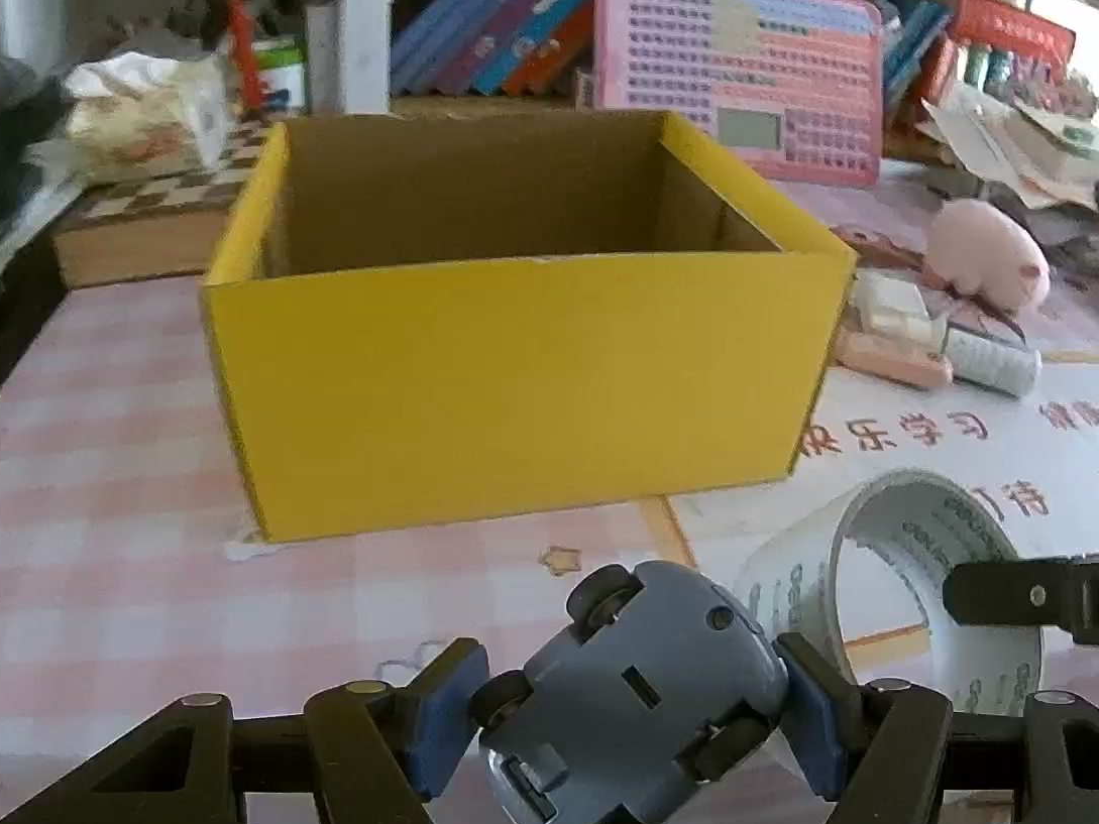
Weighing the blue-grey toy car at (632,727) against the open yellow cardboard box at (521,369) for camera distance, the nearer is the blue-grey toy car.
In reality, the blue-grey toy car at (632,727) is 3.5 cm wide.
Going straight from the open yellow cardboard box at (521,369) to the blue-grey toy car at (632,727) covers 16.8 cm.
